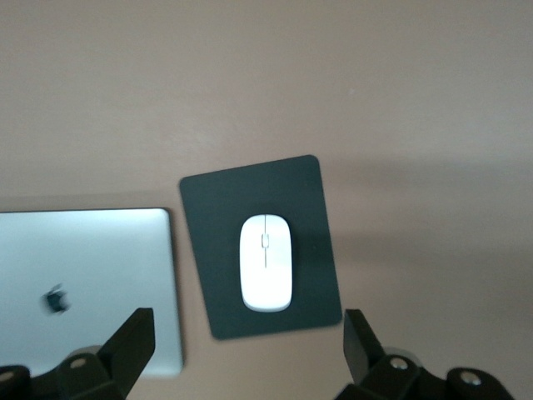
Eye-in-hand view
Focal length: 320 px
Give your best guess for how wide the white mouse is. Reply in plain English. The white mouse is roughly 57 millimeters across.
How long is the white mouse? Reply in plain English. In the real world, the longest dimension of the white mouse is about 111 millimeters.
